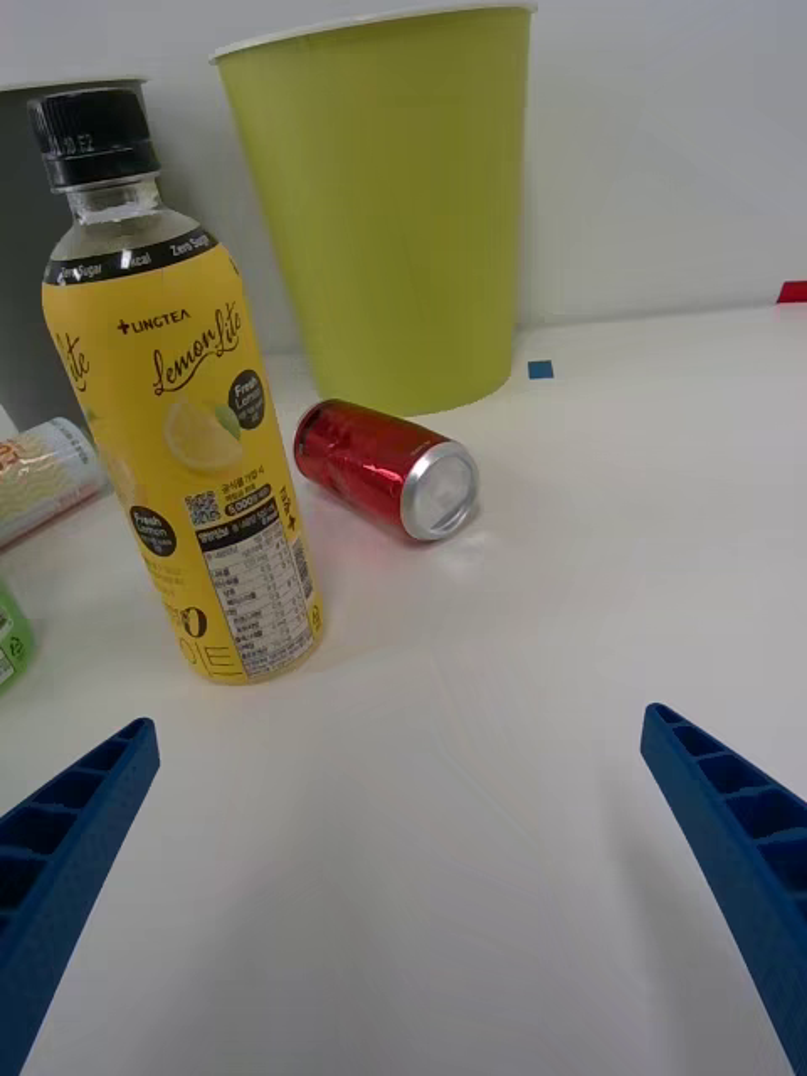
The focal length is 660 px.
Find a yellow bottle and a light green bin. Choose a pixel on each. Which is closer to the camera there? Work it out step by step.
Yellow bottle: at (177, 406), depth ≈ 20.4 cm
Light green bin: at (390, 202), depth ≈ 39.0 cm
Depths: 20.4 < 39.0
Closer to the camera: yellow bottle
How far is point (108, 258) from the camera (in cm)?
18.5
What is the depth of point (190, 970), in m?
0.185
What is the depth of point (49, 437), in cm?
40.4
